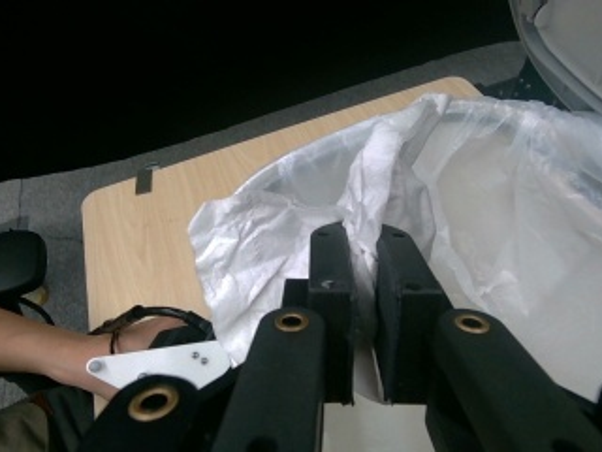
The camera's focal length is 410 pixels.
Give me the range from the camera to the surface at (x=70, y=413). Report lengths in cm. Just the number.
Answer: 48.8
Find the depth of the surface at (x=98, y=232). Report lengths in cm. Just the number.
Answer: 52.3
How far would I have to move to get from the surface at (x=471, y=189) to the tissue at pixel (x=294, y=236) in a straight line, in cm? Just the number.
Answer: 18.6
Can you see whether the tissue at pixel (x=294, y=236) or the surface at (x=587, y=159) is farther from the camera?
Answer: surface at (x=587, y=159)
